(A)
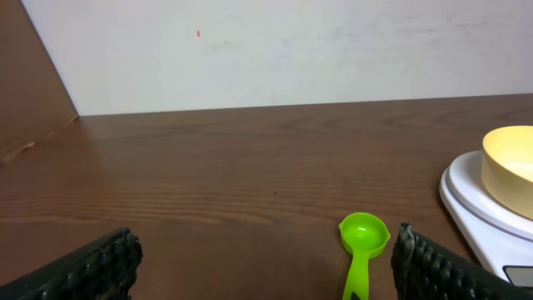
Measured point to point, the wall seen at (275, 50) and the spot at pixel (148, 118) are 323 millimetres apart.
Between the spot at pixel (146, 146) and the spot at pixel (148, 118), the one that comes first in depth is the spot at pixel (146, 146).
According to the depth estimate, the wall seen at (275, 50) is 551 millimetres from the camera.
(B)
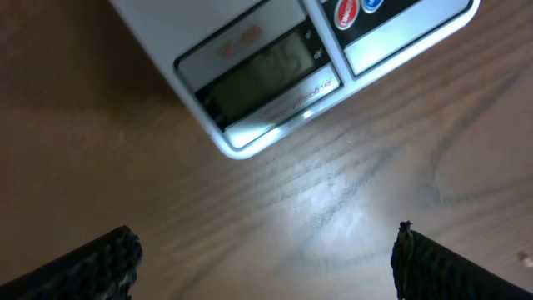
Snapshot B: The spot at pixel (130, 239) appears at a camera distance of 95 millimetres.
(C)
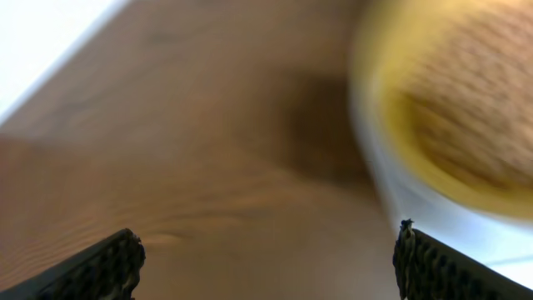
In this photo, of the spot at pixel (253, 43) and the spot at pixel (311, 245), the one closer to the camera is the spot at pixel (311, 245).
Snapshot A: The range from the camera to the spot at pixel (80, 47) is 581 millimetres.
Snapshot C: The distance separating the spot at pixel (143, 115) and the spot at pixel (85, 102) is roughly 149 millimetres.
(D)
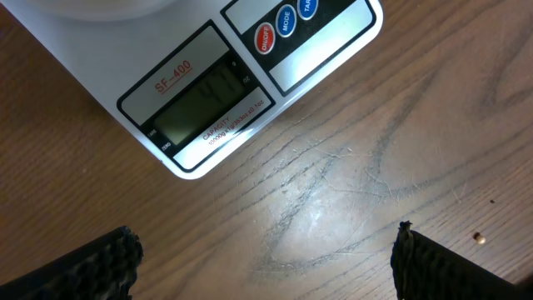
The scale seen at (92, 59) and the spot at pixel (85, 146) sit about 60 millimetres from each other.
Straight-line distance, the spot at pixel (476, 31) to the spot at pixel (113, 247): 229 millimetres.
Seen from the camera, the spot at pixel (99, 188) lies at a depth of 174 millimetres.
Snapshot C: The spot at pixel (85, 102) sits 409 millimetres from the camera.
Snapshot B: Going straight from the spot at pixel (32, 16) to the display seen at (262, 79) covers 123 millimetres.
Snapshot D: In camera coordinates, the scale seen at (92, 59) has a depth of 134 millimetres.
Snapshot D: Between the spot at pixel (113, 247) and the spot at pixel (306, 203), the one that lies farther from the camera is the spot at pixel (306, 203).
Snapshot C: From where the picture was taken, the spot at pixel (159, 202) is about 293 millimetres away.
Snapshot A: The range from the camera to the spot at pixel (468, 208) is 275 millimetres.
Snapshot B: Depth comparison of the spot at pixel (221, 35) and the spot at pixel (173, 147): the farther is the spot at pixel (173, 147).
